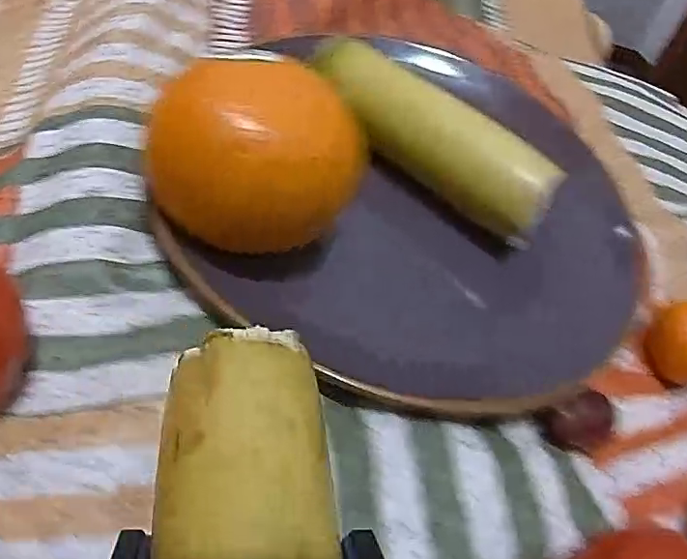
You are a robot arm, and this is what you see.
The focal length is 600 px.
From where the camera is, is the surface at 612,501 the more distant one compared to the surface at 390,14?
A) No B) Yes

A

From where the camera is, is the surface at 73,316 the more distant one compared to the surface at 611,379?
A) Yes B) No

B

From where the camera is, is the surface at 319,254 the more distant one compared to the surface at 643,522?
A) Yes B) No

A

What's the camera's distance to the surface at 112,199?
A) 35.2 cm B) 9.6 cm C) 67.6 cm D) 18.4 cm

D

